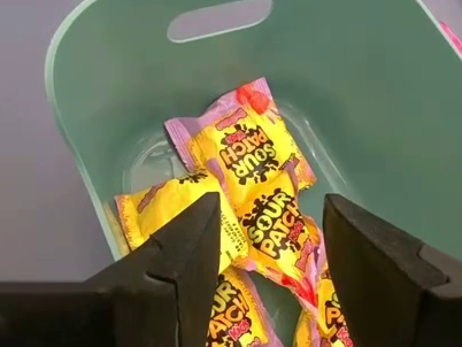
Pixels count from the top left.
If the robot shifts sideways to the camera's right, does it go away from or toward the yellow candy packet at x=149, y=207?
away from
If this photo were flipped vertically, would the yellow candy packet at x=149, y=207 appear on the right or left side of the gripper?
left
